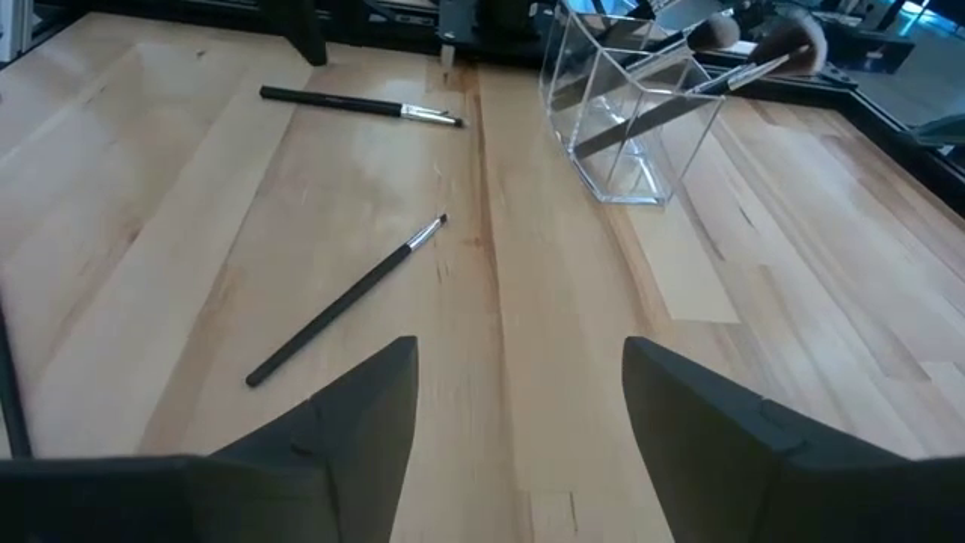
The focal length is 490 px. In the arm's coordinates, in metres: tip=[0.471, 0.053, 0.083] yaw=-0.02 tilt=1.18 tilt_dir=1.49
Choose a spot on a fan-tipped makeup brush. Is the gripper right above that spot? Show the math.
Fan-tipped makeup brush: at (789, 53)
Going straight down, the gripper lands at: (469, 518)
Error right in the image ≈ 0.150 m
Error up in the image ≈ 0.195 m
Image right, in the arm's axes = (cos(yaw), sin(yaw)) = (cos(-0.02), sin(-0.02)) = (1.000, -0.020)
Image up, in the arm's axes = (-sin(yaw), cos(yaw)) = (0.020, 1.000)
Move = error right × image right + error up × image up = 0.150 × (1.000, -0.020) + 0.195 × (0.020, 1.000) = (0.154, 0.192) m
Goal = tip + move = (0.471, 0.053) + (0.154, 0.192) = (0.625, 0.245) m
Distance to move = √(0.154² + 0.192²) = 0.246 m
Lined up (within 0.02 m)? 0.246 ≥ 0.02, so no
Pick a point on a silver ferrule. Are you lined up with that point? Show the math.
Silver ferrule: at (424, 234)
Going straight down, the gripper lands at: (469, 518)
Error right in the image ≈ -0.028 m
Error up in the image ≈ 0.146 m
Image right, in the arm's axes = (cos(yaw), sin(yaw)) = (cos(-0.02), sin(-0.02)) = (1.000, -0.020)
Image up, in the arm's axes = (-sin(yaw), cos(yaw)) = (0.020, 1.000)
Move = error right × image right + error up × image up = -0.028 × (1.000, -0.020) + 0.146 × (0.020, 1.000) = (-0.025, 0.147) m
Goal = tip + move = (0.471, 0.053) + (-0.025, 0.147) = (0.446, 0.200) m
Distance to move = √((-0.025)² + 0.147²) = 0.149 m
Lined up (within 0.02 m)? 0.149 ≥ 0.02, so no
